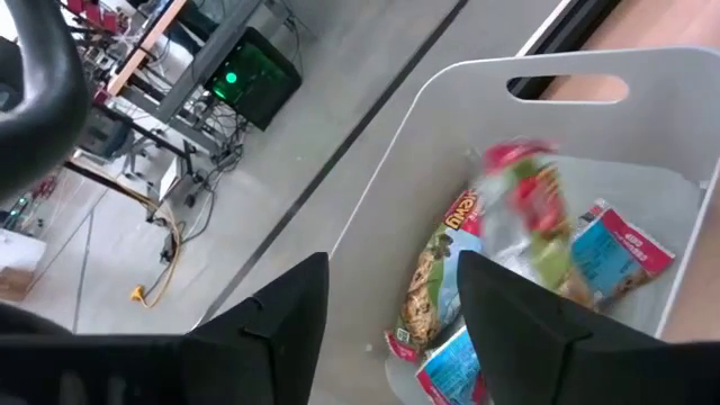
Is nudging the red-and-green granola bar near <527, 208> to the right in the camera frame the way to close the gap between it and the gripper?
no
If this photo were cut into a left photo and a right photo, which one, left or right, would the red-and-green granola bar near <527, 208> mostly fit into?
right
